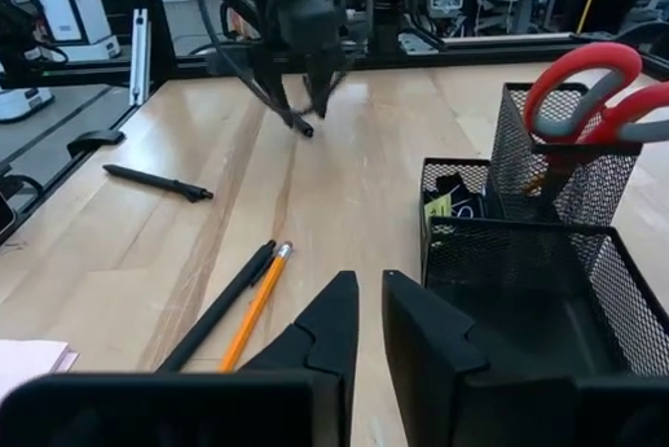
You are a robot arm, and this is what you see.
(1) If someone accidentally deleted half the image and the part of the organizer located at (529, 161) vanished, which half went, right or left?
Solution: right
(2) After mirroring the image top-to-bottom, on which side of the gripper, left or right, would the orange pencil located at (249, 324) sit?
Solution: left
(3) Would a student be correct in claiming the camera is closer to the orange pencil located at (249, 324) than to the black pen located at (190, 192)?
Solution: yes
